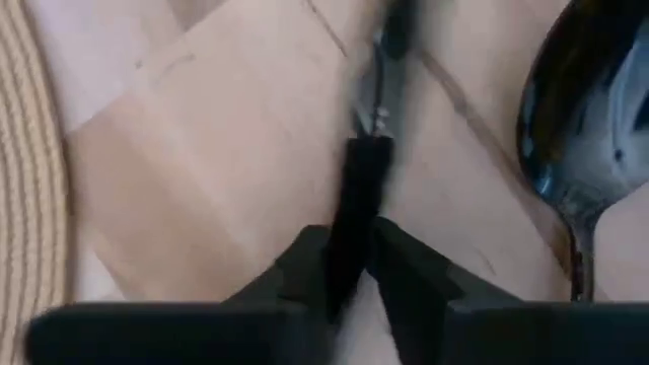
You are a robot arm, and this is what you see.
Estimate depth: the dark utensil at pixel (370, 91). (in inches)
3.3 inches
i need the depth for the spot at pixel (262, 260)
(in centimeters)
8.8 centimeters
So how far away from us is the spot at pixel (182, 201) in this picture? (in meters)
0.087 meters
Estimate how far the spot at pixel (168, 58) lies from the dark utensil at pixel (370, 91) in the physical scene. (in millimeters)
51 millimeters
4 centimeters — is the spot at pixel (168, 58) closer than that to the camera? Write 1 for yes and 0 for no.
0
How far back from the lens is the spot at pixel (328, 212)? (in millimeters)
88 millimeters
